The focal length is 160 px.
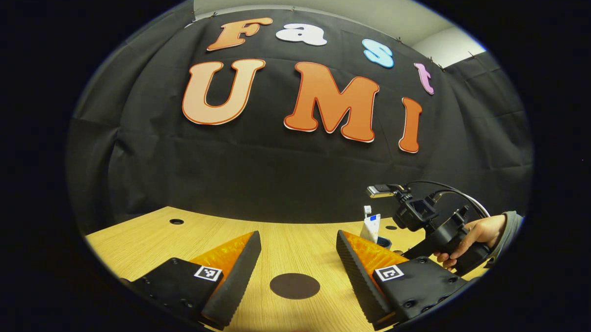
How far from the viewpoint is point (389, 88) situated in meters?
0.558

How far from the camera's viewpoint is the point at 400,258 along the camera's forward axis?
7.3cm

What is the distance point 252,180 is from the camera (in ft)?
1.779

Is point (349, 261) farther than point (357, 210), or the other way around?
point (357, 210)

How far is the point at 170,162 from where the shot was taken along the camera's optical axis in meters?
0.469

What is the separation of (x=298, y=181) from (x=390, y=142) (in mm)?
449

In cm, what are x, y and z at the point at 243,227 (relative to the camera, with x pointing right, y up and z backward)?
(-18.6, -25.0, -50.1)

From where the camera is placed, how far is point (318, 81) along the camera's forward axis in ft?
1.645

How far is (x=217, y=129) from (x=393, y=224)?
866 mm

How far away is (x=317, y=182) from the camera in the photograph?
1.921ft

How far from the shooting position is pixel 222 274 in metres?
0.062

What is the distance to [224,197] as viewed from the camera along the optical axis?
1.762 feet

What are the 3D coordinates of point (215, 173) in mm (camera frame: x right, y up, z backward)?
(-287, -30, -513)

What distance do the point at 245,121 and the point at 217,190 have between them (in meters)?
0.300

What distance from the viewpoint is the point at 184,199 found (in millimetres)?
510

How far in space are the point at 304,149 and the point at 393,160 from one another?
41.1cm

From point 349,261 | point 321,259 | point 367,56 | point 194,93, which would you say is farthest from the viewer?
point 367,56

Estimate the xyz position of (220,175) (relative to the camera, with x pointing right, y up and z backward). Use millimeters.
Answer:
(-271, -38, -518)

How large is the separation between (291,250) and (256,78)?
25.26 inches

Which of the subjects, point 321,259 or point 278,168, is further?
point 278,168

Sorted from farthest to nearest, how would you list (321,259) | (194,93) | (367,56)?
(367,56) > (194,93) > (321,259)

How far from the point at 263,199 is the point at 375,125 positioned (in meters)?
0.564
